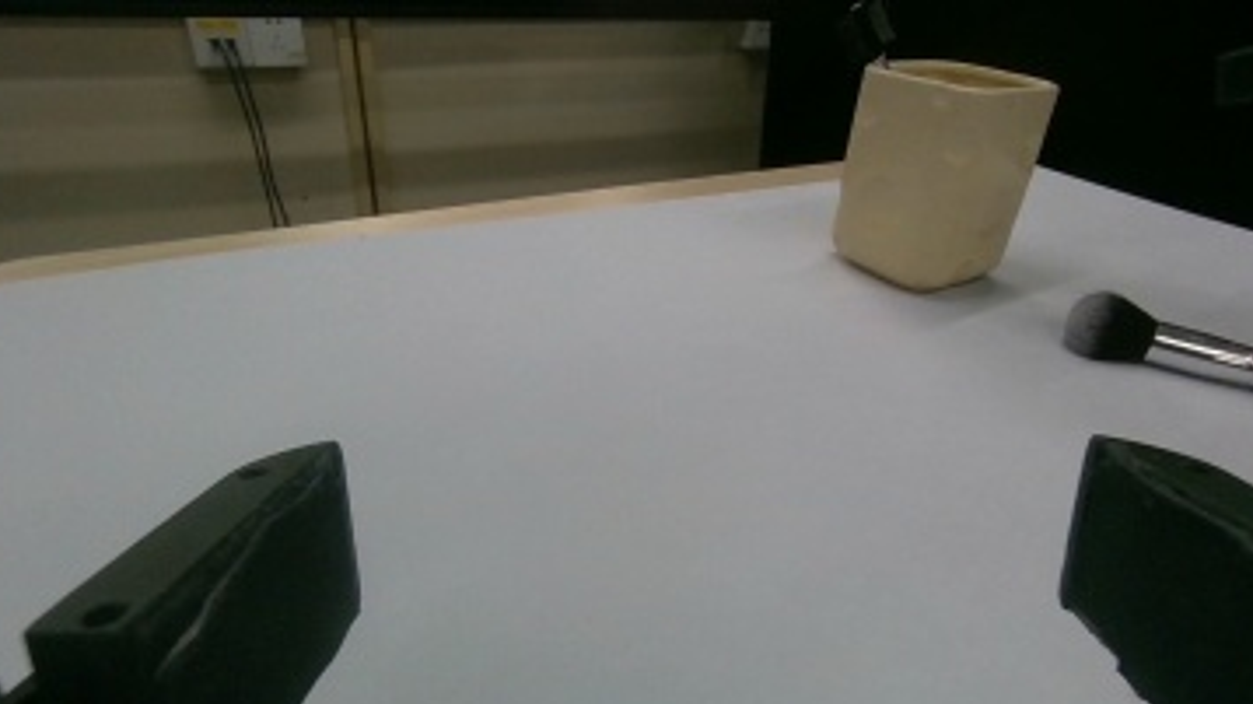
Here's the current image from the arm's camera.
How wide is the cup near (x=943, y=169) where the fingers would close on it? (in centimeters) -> 9.6 cm
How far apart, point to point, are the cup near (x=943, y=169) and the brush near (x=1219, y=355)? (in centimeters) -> 15.6 cm
